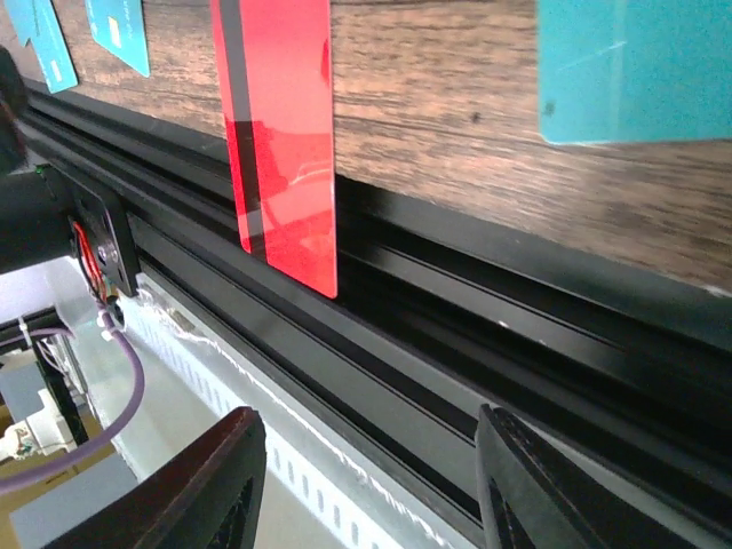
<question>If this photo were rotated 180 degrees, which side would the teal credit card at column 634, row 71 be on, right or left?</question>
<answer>left</answer>
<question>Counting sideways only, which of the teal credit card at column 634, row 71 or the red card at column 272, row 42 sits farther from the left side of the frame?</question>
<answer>the teal credit card</answer>
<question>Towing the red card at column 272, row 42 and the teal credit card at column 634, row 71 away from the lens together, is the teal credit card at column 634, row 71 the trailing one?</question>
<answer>yes</answer>
